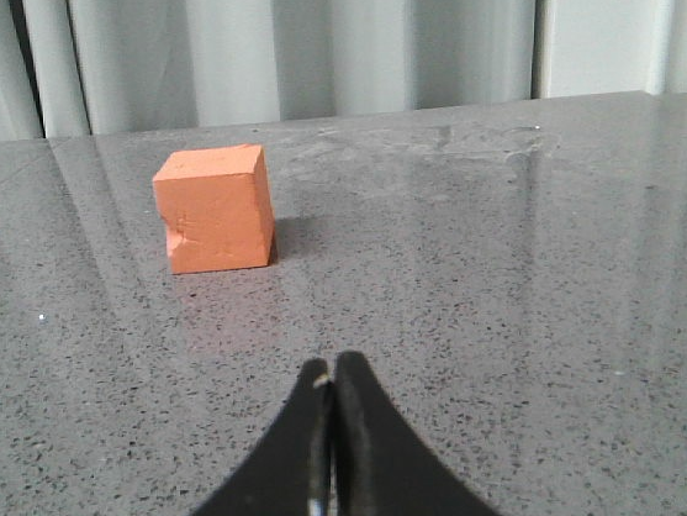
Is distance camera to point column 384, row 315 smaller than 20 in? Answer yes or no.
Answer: Yes
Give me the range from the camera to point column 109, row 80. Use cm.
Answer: 69.9 cm
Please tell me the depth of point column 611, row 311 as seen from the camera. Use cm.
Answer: 30.2 cm
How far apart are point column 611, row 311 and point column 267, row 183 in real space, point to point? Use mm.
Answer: 216 mm
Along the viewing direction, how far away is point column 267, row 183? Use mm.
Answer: 395 mm
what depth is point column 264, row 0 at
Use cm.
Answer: 66.4 cm
